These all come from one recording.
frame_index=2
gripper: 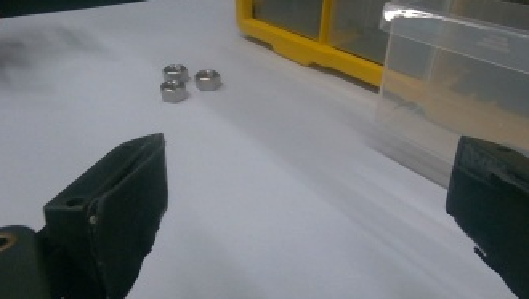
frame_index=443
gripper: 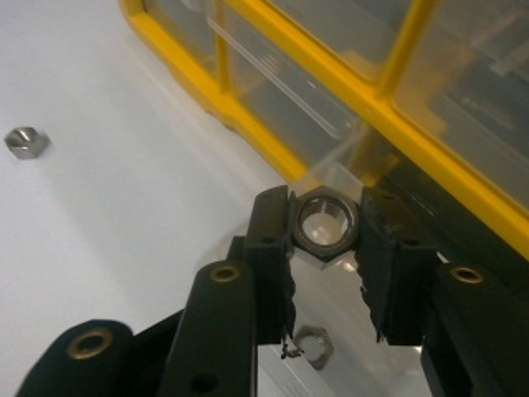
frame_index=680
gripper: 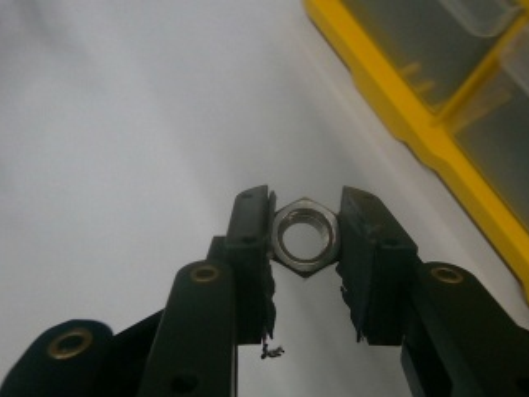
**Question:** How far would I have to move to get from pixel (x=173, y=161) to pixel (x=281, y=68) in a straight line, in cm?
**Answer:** They're about 10.1 cm apart.

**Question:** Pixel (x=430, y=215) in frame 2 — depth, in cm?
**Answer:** Its depth is about 19.7 cm.

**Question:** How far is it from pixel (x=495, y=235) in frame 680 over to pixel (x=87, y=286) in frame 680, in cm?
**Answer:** It's about 23.1 cm.

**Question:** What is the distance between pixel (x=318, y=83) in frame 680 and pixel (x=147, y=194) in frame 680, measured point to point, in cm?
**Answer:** 13.6 cm

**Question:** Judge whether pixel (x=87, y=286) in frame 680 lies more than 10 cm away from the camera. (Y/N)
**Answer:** Y

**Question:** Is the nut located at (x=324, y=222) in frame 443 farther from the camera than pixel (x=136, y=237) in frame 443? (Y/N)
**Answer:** N

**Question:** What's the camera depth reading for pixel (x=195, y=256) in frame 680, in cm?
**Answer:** Looks like 21.0 cm.

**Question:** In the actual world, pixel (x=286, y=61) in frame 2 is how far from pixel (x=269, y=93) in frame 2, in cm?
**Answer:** Roughly 7.9 cm in a straight line.

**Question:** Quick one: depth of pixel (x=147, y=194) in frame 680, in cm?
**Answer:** Maybe 22.3 cm.

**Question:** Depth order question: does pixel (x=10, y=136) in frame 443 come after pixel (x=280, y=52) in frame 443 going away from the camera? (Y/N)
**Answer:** Y

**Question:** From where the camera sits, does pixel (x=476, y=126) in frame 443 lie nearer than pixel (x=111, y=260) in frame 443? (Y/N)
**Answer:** Y

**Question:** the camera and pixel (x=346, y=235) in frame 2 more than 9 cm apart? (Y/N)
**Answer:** Y

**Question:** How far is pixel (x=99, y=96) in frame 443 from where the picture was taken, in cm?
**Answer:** Maybe 30.5 cm.

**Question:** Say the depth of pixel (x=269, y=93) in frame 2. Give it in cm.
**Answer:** It's 31.8 cm away.

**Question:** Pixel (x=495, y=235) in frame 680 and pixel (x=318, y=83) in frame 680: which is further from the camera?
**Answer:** It would be pixel (x=318, y=83) in frame 680.

